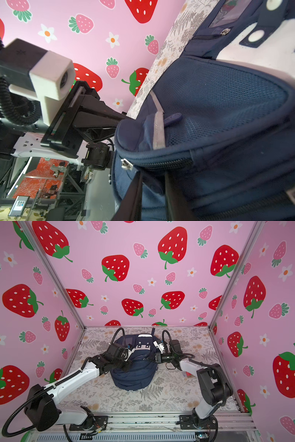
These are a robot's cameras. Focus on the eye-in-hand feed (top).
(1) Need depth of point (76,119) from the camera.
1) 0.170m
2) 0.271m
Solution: 1
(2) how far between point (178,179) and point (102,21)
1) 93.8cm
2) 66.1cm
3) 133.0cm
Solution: 2
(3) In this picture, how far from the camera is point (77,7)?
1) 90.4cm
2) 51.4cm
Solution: 2
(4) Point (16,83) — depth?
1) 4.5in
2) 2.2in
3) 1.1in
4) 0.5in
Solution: 1
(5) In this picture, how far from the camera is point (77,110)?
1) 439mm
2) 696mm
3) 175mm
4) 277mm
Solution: 3
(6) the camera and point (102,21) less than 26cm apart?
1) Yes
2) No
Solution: 2
